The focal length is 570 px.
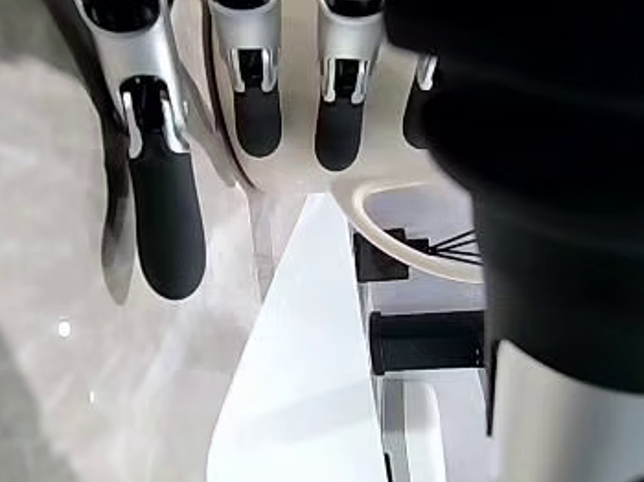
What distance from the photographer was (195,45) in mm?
199

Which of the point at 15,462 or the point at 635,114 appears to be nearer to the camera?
the point at 635,114

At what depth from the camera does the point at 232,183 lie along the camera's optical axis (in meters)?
0.22

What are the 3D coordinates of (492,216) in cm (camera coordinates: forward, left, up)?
(7.7, -2.3, 0.3)

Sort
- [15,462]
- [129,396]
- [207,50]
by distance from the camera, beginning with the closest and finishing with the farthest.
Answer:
[15,462]
[129,396]
[207,50]

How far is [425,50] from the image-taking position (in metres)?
0.07

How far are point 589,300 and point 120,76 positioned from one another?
98mm

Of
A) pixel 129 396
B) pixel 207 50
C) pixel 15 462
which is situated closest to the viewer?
pixel 15 462

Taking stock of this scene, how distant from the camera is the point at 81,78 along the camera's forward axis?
12.8cm

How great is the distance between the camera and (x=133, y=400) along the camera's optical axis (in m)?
0.14

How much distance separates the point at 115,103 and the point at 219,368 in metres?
0.10

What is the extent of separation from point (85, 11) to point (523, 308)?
3.88 inches

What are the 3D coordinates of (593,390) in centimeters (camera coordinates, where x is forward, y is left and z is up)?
(8.6, -4.1, -2.3)

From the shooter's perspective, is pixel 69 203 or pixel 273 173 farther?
pixel 273 173

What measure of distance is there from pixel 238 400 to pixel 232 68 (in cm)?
11.4

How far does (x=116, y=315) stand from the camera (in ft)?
0.46

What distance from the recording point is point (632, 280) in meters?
0.07

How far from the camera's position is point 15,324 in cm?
11.2

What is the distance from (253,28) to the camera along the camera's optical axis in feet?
0.51

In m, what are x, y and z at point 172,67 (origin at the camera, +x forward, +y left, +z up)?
(0.125, 0.032, 0.037)

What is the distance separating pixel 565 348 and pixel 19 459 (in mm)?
101

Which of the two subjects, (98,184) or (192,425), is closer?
(98,184)

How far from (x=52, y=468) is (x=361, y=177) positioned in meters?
0.14
